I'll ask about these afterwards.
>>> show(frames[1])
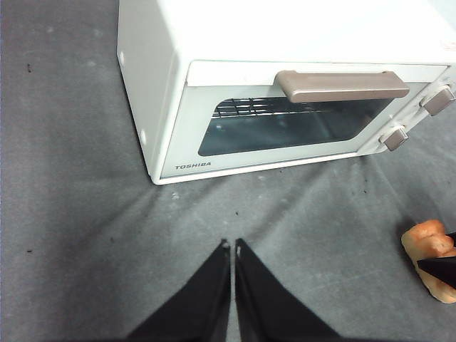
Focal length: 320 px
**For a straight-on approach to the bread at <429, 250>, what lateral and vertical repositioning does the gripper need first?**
right: 25.3 cm, then down: 17.0 cm

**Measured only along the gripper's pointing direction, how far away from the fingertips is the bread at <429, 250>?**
about 24.2 cm

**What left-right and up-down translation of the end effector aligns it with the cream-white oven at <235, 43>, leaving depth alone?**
right: 0.1 cm, then up: 7.7 cm

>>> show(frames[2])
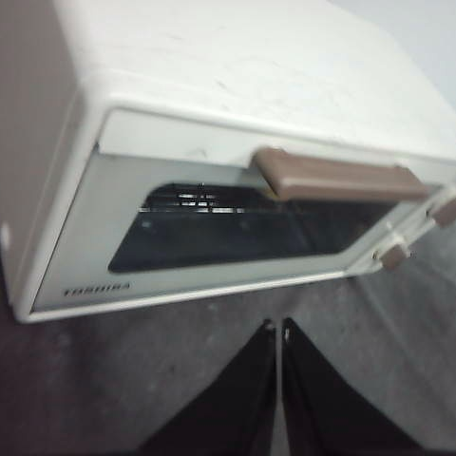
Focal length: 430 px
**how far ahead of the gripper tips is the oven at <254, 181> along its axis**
about 11.3 cm

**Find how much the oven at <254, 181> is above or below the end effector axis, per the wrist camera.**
up: 1.4 cm

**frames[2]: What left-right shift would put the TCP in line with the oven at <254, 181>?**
left: 1.4 cm

